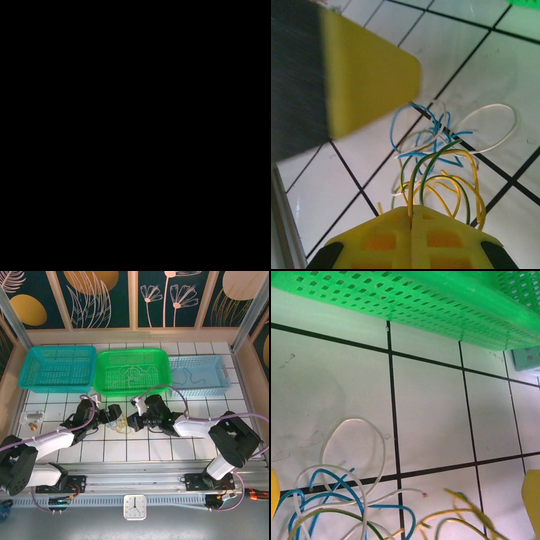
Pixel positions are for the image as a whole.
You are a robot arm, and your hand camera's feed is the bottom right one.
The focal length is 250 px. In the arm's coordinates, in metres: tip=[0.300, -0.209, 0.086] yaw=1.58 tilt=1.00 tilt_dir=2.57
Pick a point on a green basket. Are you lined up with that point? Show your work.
Green basket: pixel (403, 296)
Where the gripper would land if it went straight down: (318, 478)
Offset right in the picture ≈ 0.019 m
Offset up in the picture ≈ 0.105 m
Picture right, in the arm's axes = (cos(yaw), sin(yaw)) = (cos(1.58), sin(1.58)) = (-0.009, 1.000)
Picture up, in the arm's axes = (-sin(yaw), cos(yaw)) = (-1.000, -0.009)
Move = offset right · picture right + offset up · picture up = 0.019 · (-0.009, 1.000) + 0.105 · (-1.000, -0.009) = (-0.105, 0.018) m
Target = tip + move = (0.300, -0.209) + (-0.105, 0.018) = (0.195, -0.191) m
Distance to move = √((-0.105)² + 0.018²) = 0.107 m
Lined up (within 0.02 m)? 0.107 ≥ 0.02, so no
